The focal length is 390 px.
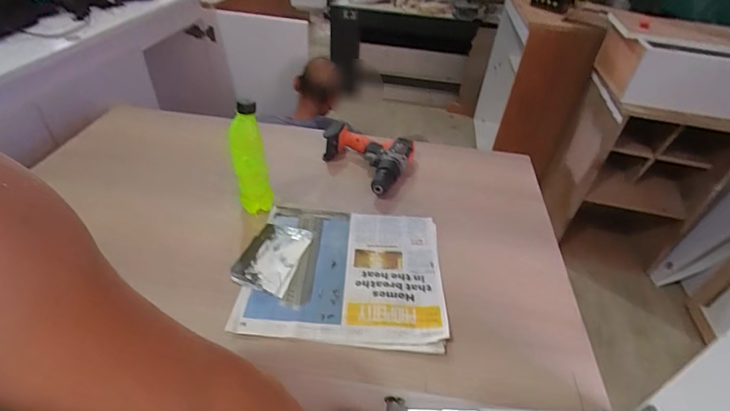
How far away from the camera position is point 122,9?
3.927 ft

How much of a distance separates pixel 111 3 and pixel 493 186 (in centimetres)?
125.9

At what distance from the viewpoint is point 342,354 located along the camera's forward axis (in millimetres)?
536

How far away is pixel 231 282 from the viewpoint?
61.6 centimetres

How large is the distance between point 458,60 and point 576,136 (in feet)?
3.006

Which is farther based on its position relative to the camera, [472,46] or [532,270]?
[472,46]

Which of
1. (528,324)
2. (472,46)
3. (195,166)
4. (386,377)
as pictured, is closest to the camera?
(386,377)

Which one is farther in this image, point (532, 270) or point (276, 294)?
point (532, 270)

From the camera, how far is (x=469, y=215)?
0.786m

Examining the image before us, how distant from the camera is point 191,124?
90.3 centimetres

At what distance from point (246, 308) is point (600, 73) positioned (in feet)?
5.196

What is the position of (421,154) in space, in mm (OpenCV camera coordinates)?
(131, -117, 901)

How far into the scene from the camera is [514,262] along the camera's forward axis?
0.685 meters

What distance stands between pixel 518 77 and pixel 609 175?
1.963 feet

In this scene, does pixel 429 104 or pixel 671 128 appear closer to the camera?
pixel 671 128

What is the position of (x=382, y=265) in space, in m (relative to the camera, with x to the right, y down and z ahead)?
(0.030, 0.100, 0.653)

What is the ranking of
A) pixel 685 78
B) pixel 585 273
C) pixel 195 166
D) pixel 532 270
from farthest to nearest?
pixel 585 273, pixel 685 78, pixel 195 166, pixel 532 270

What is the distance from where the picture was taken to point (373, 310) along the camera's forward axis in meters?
0.589

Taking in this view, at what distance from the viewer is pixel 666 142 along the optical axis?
4.458ft

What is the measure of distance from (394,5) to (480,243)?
204.3 centimetres

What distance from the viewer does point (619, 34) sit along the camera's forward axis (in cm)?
140.9

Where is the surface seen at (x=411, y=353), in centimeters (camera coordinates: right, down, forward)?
(6.4, 20.5, 53.9)

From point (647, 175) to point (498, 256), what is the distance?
3.803 feet
